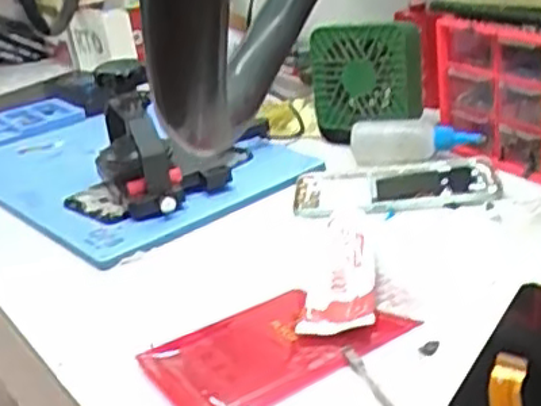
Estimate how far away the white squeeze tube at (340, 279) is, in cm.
48.6
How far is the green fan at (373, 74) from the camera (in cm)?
71.1
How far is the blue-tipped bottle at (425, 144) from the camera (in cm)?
67.4
